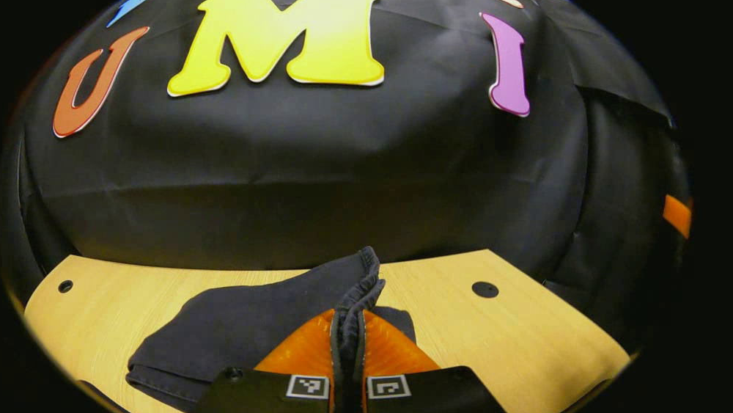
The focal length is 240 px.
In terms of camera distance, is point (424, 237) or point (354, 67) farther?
point (424, 237)

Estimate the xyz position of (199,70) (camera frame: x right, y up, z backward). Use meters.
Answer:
(-0.245, 0.240, -0.226)

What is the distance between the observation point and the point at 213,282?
335mm

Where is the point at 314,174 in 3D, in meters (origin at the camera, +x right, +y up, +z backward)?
(-0.075, 0.054, -0.332)

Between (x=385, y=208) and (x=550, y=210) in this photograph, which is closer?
(x=385, y=208)

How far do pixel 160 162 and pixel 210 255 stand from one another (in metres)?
0.207

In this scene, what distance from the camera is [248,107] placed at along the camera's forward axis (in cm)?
27.2

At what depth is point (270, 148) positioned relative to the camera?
0.990ft

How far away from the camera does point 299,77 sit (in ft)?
0.889

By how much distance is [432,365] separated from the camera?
0.222 ft

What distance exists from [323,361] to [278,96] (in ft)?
1.100

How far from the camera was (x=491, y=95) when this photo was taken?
0.334m

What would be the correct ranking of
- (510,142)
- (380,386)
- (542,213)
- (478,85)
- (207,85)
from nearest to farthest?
1. (380,386)
2. (207,85)
3. (478,85)
4. (510,142)
5. (542,213)

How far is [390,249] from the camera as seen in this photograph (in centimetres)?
42.5

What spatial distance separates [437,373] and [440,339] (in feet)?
0.814

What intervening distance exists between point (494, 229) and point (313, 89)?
47.0 cm

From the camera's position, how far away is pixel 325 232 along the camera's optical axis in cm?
37.8

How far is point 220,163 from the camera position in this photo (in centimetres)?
29.0

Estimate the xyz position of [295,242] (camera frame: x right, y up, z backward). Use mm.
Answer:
(-117, -67, -373)

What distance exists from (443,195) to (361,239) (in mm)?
169

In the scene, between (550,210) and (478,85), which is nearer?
(478,85)

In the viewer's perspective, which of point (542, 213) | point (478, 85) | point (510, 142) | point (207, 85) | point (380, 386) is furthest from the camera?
point (542, 213)

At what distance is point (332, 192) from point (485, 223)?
33.0 centimetres
